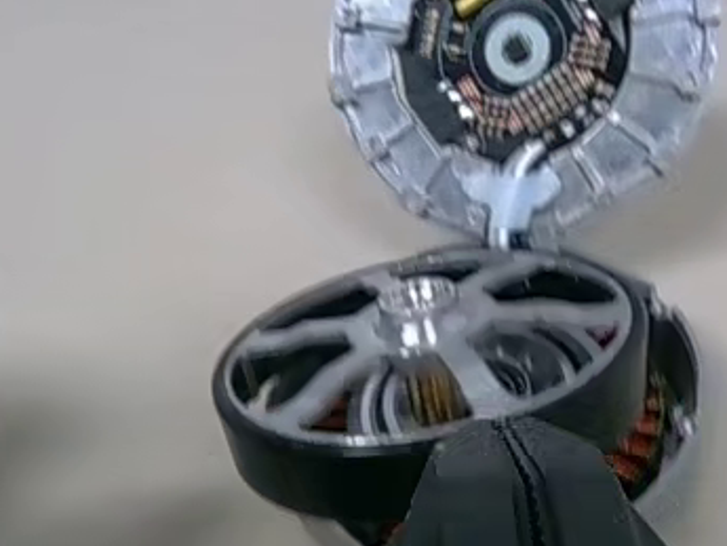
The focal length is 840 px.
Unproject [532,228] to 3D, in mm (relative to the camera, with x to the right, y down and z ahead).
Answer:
(41, -10, 200)

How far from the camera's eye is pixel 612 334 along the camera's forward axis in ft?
0.444

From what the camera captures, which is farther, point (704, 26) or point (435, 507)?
point (704, 26)

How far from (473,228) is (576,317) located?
0.061 m

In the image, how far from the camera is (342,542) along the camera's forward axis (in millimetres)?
180

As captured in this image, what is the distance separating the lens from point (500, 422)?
9.0cm

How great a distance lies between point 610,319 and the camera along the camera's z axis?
0.140 m

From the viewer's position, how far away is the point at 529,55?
0.199 m

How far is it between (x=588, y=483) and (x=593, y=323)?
0.232 ft

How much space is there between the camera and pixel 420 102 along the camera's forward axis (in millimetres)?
208

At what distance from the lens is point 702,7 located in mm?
184

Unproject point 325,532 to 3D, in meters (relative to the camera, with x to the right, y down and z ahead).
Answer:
(-0.009, 0.059, 0.183)

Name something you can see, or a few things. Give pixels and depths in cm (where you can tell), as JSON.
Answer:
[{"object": "motor housing", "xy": [654, 420]}, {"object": "lid", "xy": [521, 45], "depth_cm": 19.8}, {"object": "spoked rotor", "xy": [435, 357], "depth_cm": 14.6}]

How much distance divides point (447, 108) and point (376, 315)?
6.5 cm

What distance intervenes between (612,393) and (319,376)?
50 millimetres

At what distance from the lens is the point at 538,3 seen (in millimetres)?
198

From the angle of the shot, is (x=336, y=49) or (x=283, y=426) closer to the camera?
(x=283, y=426)

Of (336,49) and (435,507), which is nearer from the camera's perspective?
(435,507)
